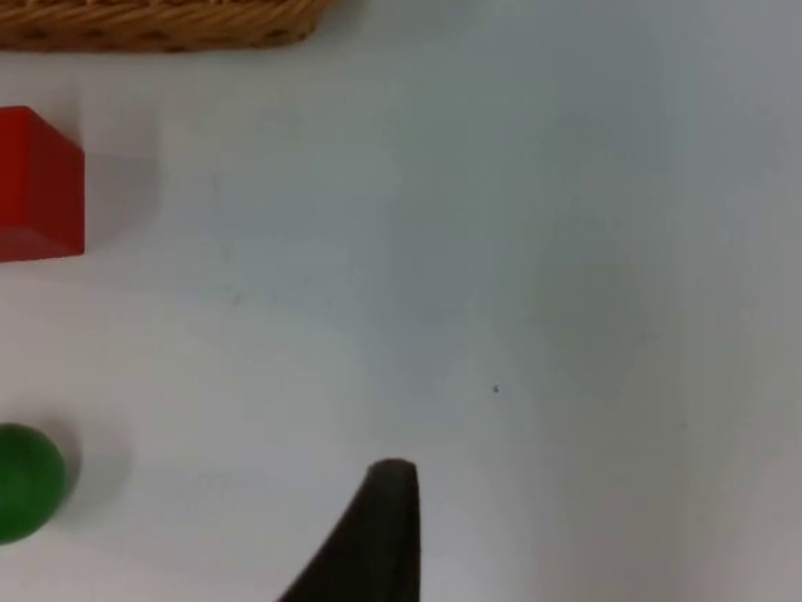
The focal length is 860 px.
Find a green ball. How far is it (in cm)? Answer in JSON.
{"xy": [30, 468], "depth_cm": 32.2}
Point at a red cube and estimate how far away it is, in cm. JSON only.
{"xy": [40, 165], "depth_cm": 34.1}
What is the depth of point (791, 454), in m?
0.34
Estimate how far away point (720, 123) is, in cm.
37.7
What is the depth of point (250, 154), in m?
0.38
